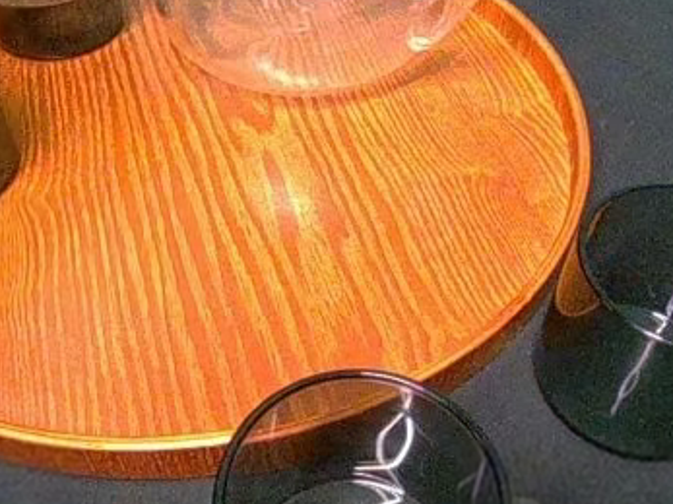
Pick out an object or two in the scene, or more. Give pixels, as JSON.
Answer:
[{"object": "glass", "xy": [363, 489]}]

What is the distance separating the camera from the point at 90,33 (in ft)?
1.219

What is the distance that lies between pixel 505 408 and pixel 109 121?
21.2 centimetres

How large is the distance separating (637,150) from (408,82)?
10.7 centimetres

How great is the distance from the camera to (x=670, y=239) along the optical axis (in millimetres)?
252

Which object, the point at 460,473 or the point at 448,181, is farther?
the point at 448,181

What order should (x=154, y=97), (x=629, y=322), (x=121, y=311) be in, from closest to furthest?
(x=629, y=322)
(x=121, y=311)
(x=154, y=97)

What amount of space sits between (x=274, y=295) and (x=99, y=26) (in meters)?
0.183

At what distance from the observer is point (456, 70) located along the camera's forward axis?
0.369 metres

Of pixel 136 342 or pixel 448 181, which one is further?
pixel 448 181

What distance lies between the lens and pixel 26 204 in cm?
30.6

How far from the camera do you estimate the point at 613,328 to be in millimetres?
210

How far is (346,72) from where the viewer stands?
333 mm

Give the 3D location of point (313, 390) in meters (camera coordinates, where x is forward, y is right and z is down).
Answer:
(0.184, -0.006, 0.034)

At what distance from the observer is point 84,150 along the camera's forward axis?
32.9cm

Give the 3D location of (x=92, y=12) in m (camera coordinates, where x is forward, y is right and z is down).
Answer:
(0.365, -0.115, -0.113)

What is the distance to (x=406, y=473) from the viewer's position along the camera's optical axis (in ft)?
0.645

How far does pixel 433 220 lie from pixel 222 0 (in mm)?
127
